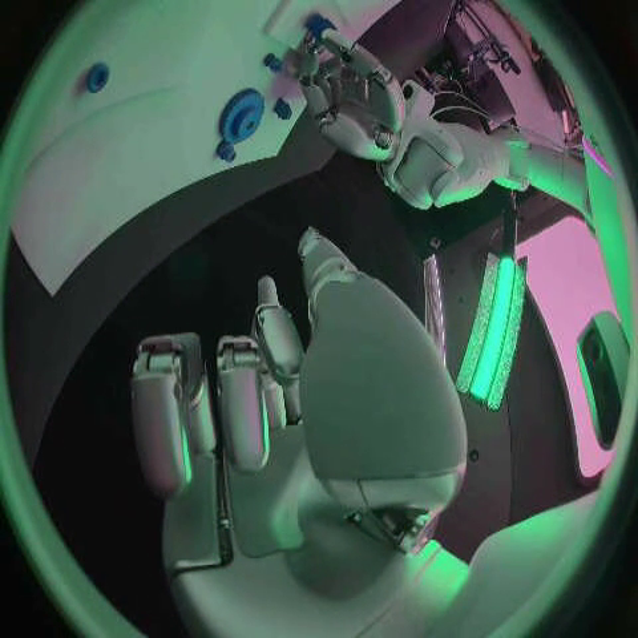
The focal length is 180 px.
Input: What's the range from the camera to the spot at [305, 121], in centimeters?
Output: 27.9
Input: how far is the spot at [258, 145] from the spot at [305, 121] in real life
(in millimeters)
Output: 122
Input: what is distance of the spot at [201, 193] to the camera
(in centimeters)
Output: 22.2
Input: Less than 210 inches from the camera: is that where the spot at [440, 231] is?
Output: yep
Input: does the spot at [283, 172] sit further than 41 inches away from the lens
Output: nope
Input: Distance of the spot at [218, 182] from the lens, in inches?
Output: 9.5
